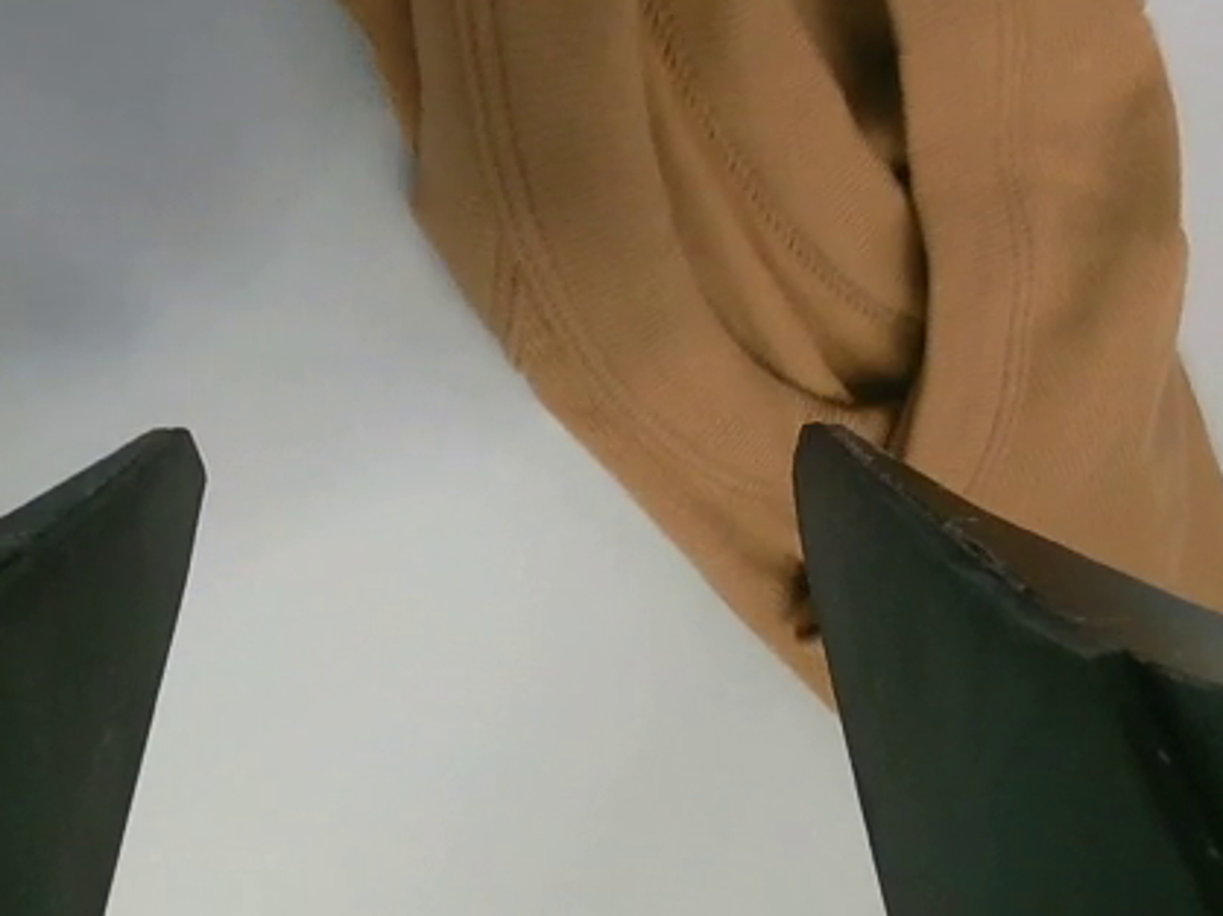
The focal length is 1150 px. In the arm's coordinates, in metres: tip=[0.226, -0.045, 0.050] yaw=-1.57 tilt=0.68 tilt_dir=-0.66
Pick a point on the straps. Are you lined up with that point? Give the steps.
Straps: pixel (729, 77)
Spot straight below the gripper: (383, 349)
Offset right in the image ≈ 0.056 m
Offset up in the image ≈ 0.041 m
Image right, in the arm's axes = (cos(yaw), sin(yaw)) = (cos(-1.57), sin(-1.57)) = (0.001, -1.000)
Image up, in the arm's axes = (-sin(yaw), cos(yaw)) = (1.000, 0.001)
Move = offset right × image right + offset up × image up = 0.056 × (0.001, -1.000) + 0.041 × (1.000, 0.001) = (0.041, -0.056) m
Target = tip + move = (0.226, -0.045) + (0.041, -0.056) = (0.267, -0.101) m
Distance to move = √(0.041² + (-0.056)²) = 0.069 m
Lined up (within 0.02 m)? 0.069 ≥ 0.02, so no
